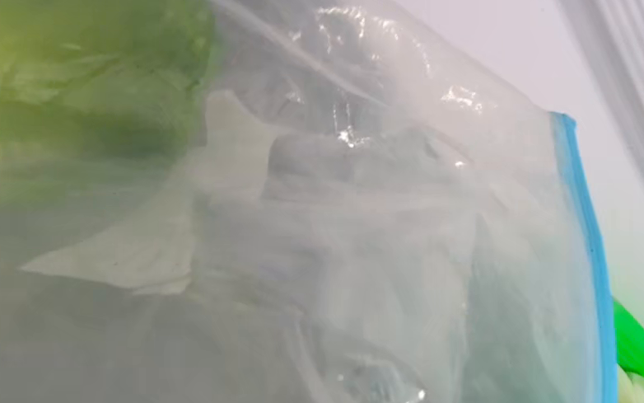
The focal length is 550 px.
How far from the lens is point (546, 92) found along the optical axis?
533mm

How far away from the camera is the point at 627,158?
1.781 feet

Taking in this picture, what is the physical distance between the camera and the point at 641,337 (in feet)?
2.029

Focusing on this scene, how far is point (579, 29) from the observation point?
0.482 m
